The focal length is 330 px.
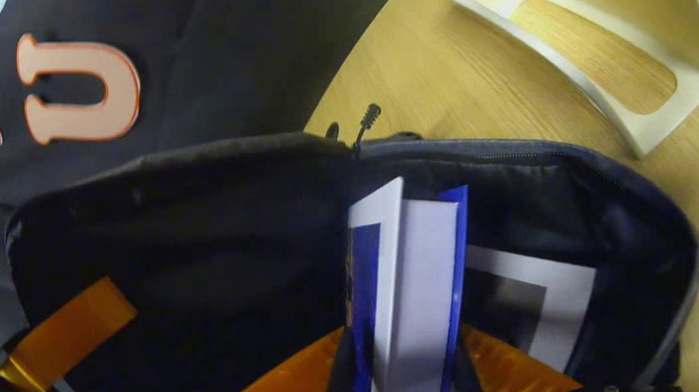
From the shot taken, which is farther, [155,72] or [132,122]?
[132,122]

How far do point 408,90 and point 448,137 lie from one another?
4.36 inches

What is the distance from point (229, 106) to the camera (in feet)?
1.983

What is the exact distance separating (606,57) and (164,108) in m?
0.689

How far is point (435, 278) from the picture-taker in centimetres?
10.3

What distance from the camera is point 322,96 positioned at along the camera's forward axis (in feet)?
2.152

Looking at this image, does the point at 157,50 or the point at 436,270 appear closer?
the point at 436,270

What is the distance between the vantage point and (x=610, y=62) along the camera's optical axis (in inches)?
5.86

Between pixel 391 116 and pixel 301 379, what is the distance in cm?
36.3

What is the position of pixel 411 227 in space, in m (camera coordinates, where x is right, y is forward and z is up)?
(0.020, 0.103, -0.012)

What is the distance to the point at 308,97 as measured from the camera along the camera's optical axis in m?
0.647

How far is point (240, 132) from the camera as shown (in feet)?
2.247

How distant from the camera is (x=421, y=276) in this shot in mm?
102

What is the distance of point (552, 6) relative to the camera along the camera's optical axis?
7.33 inches

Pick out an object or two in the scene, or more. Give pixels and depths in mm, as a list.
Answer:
- blue-covered book (421, 271): 102 mm

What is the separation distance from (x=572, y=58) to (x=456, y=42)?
0.154m

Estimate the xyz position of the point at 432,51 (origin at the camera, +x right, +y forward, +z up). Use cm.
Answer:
(9.5, 33.9, 19.8)

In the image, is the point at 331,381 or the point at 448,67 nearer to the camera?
the point at 331,381
